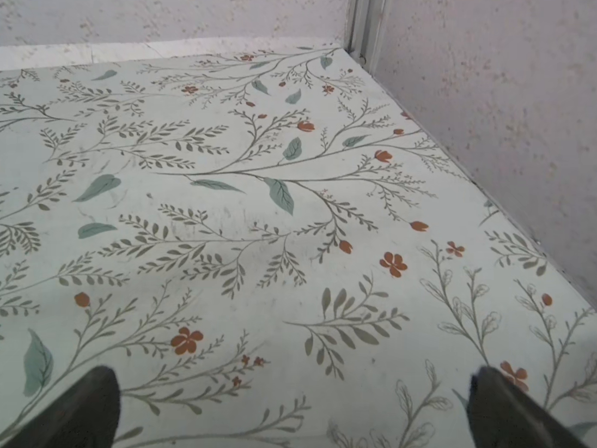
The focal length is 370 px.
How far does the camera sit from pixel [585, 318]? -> That's 21.9 cm.
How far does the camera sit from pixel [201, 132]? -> That's 31.0 cm.
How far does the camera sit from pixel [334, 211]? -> That's 26.1 cm.
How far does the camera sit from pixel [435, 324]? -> That's 21.0 cm.
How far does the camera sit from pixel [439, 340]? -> That's 20.4 cm.
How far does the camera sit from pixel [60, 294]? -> That's 20.5 cm.
